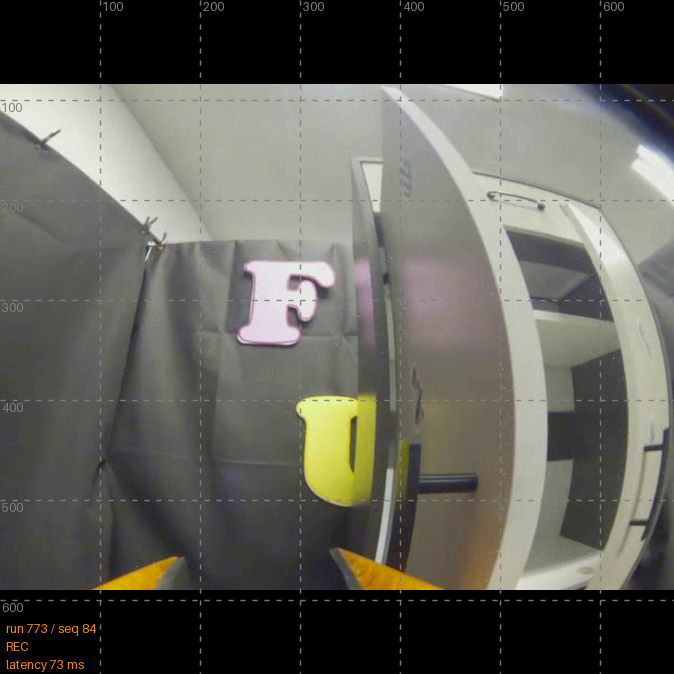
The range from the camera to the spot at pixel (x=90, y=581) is 0.476 metres.
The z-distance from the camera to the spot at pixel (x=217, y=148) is 2.246 metres.
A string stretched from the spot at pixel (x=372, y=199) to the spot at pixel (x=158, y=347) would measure 0.798 metres.
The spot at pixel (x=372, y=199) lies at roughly 0.510 metres from the camera.
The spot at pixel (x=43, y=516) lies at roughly 0.437 metres from the camera.
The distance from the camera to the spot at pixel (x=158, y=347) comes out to 0.926 metres.
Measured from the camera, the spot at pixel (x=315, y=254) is 1.154 metres away.
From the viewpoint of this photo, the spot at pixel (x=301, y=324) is 1.010 metres away.
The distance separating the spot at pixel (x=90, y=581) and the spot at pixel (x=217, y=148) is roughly 3.149 metres.
